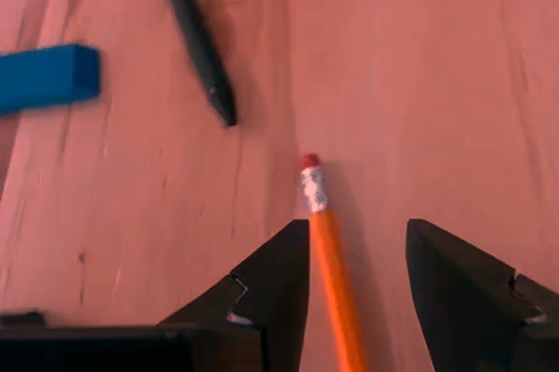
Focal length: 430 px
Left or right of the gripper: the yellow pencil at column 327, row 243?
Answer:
Left.
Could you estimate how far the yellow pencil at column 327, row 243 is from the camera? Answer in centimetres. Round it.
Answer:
About 14 centimeters.
